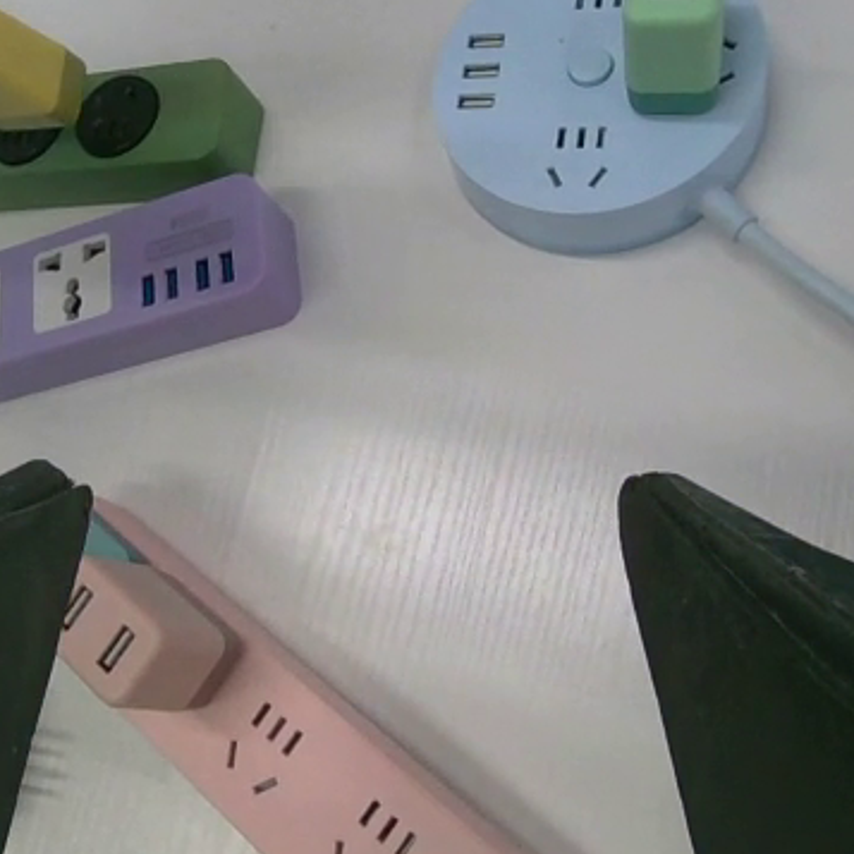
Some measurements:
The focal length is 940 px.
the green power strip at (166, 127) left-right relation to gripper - left
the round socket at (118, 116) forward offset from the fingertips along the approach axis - 0.229 metres
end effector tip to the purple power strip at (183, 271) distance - 0.199 metres
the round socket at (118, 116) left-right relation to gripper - left
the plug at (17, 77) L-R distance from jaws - left by 0.114 metres
